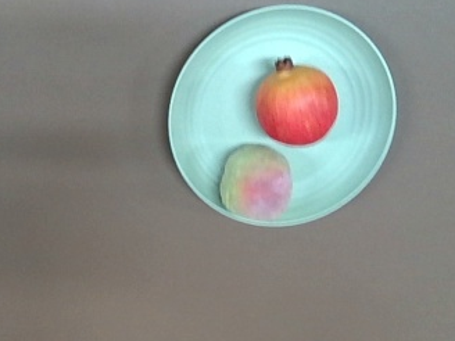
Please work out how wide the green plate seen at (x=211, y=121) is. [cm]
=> Approximately 22.4 centimetres.
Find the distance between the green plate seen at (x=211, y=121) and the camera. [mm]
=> About 556 millimetres.
